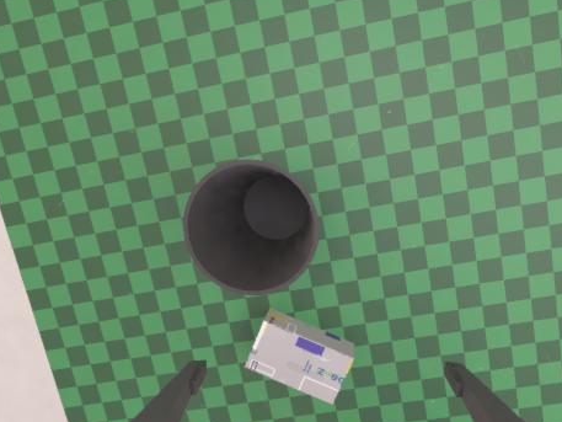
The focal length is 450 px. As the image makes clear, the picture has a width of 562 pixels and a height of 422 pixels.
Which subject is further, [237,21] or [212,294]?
[212,294]

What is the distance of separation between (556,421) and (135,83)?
0.47m

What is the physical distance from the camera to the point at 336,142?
37.7 centimetres

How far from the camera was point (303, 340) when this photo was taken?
371mm

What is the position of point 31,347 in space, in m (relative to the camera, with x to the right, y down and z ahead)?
(-0.701, 0.387, 1.305)

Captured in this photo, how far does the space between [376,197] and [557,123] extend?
0.498ft

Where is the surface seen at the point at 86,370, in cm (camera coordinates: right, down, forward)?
(-18.6, 15.4, 43.9)

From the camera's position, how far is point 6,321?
1.30 meters

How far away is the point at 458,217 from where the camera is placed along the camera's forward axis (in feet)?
1.22

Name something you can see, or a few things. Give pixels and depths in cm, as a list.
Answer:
- box [301, 356]: 37.3 cm
- cup [251, 226]: 39.3 cm

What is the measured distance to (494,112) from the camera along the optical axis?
0.36m

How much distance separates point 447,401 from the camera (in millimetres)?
394

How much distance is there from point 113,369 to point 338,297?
22.7 centimetres

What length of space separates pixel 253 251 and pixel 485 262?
0.20m

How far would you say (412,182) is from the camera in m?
0.37

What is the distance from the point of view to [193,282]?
1.350ft
